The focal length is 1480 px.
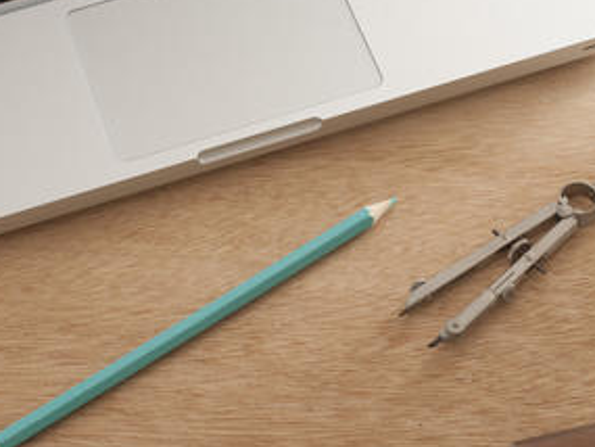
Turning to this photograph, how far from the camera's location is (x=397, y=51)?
2.81 ft

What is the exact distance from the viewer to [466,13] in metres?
0.86

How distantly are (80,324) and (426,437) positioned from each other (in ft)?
0.65

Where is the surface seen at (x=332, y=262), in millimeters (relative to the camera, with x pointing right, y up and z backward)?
(20, -21, -831)

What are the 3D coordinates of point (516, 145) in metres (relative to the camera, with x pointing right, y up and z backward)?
(0.13, 0.05, -0.85)

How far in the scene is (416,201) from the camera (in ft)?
2.76

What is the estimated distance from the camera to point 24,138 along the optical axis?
84 cm

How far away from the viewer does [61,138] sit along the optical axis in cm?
84

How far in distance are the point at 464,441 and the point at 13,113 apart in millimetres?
313

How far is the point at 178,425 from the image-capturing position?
2.59 feet

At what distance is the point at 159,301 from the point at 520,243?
202 millimetres

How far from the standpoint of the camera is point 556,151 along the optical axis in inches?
33.4

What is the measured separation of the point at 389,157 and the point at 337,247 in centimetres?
7

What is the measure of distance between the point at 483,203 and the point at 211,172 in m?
0.16

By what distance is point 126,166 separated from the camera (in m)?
0.83

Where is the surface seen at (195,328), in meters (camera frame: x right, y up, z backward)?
(-0.05, -0.06, -0.81)

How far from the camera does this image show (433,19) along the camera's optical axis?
0.86 metres

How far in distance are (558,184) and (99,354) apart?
273 mm
